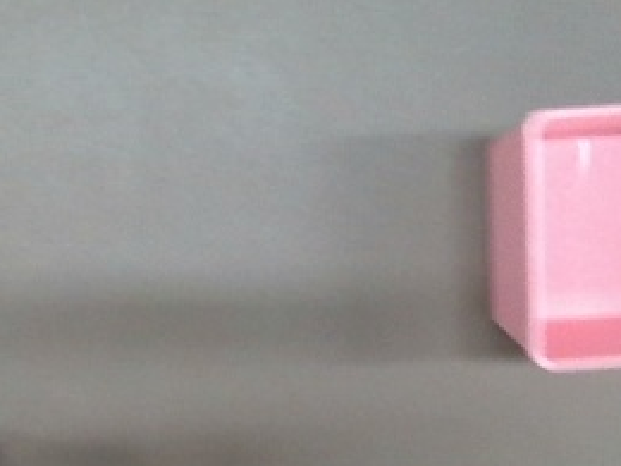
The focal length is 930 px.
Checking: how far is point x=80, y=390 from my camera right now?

443 mm.

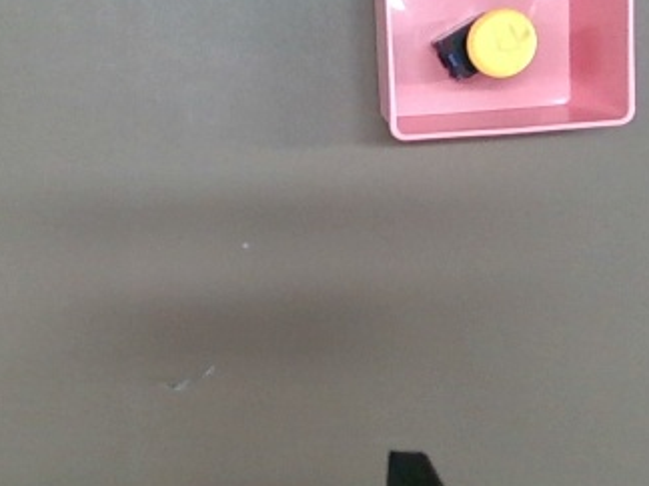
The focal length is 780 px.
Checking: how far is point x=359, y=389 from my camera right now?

572 mm.

